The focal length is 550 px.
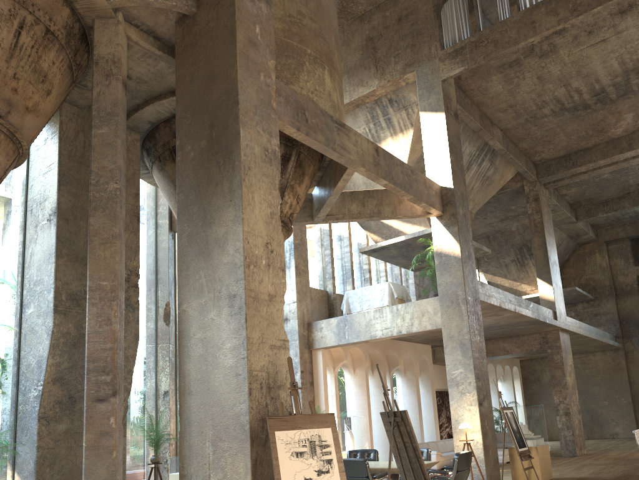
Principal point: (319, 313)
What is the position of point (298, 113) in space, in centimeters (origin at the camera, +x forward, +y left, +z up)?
(821, 31, 300)

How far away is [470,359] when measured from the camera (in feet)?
36.4

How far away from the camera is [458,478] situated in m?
8.24

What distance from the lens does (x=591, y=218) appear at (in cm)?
2198

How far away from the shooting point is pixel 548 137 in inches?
644

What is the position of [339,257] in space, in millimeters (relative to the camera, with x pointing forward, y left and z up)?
(55072, -2037, 5724)

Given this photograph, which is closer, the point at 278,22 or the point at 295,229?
the point at 278,22

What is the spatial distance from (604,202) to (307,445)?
2090 cm

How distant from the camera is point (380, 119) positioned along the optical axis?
46.1 ft

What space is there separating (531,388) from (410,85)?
17.7 metres

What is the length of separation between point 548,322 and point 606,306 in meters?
11.0

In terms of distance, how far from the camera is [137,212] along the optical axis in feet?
29.0

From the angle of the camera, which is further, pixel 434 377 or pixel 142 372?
pixel 142 372

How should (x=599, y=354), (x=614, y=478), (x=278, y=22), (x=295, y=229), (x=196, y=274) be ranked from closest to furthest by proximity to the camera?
(x=196, y=274) → (x=278, y=22) → (x=614, y=478) → (x=295, y=229) → (x=599, y=354)

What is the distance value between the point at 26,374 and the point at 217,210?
4114 mm

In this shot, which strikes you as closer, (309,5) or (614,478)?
(309,5)

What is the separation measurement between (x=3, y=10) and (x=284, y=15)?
436 centimetres

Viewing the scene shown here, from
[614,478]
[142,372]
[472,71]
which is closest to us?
[614,478]

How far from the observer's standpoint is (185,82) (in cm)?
654

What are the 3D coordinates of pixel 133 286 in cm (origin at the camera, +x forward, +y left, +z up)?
(860, 292, 43)

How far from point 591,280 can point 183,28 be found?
918 inches

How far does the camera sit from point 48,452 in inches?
294

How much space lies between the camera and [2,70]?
5.87 meters
